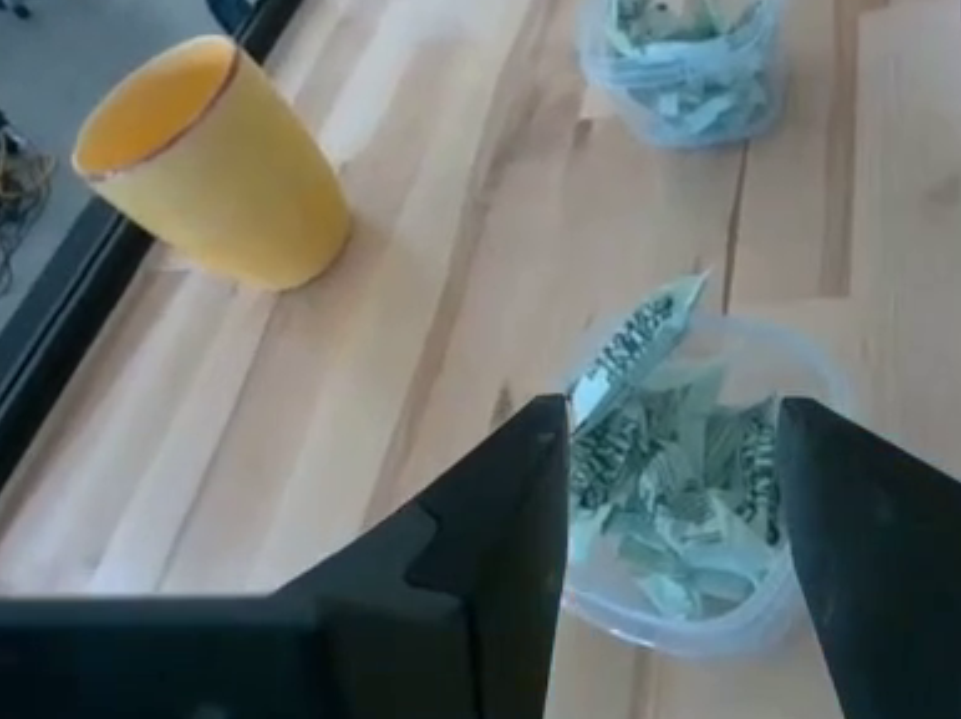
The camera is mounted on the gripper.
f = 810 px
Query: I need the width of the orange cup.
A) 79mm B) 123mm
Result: A
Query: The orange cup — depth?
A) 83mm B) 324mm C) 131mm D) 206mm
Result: B
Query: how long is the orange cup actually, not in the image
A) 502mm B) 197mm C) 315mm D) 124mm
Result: D
